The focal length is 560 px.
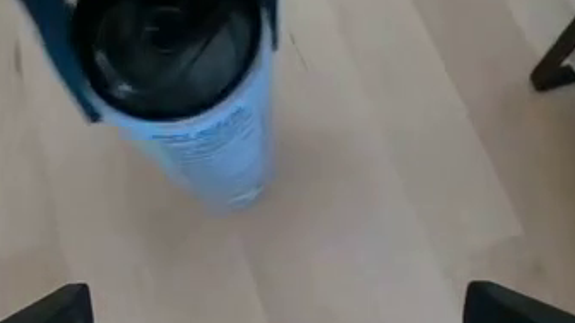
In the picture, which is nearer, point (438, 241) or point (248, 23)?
point (248, 23)

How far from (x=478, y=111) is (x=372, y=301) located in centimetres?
12.2

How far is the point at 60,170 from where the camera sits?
313 mm

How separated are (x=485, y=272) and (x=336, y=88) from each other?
12.9 centimetres

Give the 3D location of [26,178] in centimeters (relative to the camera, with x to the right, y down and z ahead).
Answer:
(-15.2, 1.0, 31.1)

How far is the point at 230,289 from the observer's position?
0.29 meters

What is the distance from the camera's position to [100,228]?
0.982 feet

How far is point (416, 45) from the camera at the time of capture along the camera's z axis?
1.112 feet

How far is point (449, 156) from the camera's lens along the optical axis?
0.31m

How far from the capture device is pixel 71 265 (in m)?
0.29

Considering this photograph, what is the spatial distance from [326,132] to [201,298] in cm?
11.5

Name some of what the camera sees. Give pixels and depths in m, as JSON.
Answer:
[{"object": "can", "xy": [177, 70], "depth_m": 0.156}]

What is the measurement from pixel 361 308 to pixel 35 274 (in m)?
0.18

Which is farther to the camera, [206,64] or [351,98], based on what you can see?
[351,98]

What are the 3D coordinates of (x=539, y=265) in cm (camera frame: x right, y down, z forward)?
(12.6, 5.3, 29.0)

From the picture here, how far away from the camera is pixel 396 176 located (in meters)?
0.31

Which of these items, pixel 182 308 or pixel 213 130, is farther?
pixel 182 308

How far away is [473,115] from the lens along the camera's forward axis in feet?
1.06
